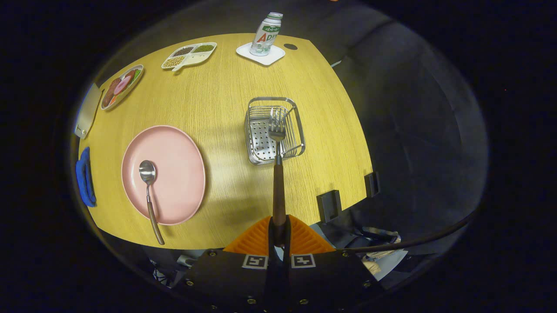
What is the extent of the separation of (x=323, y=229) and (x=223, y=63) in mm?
1633

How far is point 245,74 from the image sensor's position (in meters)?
0.295

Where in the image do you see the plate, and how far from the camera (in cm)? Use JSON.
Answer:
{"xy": [173, 160], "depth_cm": 20.5}

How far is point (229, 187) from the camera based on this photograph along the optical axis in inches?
9.68

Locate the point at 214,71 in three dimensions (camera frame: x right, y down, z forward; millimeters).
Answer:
(-180, -264, 264)

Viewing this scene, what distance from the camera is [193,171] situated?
21.6 cm

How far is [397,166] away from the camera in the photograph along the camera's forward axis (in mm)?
546

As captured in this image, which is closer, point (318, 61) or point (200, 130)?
point (200, 130)

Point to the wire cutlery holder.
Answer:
(261, 139)

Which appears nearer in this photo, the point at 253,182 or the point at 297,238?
the point at 297,238

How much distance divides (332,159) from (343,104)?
0.745 feet

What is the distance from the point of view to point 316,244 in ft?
0.268

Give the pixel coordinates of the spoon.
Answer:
[148, 191]

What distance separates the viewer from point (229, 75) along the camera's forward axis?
278 mm

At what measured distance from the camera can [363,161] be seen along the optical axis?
379 millimetres

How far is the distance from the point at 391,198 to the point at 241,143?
0.901 meters

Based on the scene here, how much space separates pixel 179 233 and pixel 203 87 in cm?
37.8

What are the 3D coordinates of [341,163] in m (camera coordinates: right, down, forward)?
(0.154, 0.013, 0.345)

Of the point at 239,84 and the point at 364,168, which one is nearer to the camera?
the point at 239,84

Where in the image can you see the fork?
[277, 149]

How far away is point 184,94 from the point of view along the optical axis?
23.2cm
